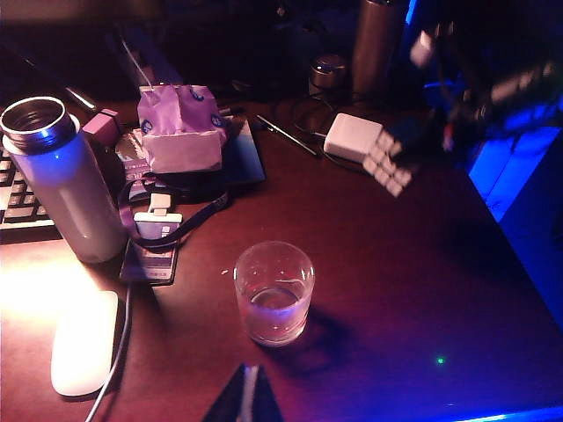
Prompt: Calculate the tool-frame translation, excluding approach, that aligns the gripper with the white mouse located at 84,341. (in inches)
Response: 8.1 in to the left, 9.4 in down

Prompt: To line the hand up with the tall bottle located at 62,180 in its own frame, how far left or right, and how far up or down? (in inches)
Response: 8.3 in to the left, 3.2 in down

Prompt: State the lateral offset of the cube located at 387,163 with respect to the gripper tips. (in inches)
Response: 4.6 in to the right

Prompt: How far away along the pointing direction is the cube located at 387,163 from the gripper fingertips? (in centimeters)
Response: 35.9 cm

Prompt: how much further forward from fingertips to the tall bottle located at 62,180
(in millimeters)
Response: 285 mm

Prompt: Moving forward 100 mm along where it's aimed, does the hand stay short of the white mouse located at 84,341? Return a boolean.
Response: true

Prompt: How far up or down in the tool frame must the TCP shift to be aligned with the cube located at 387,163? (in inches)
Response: 3.6 in down

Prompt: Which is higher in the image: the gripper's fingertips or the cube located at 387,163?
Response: the cube located at 387,163

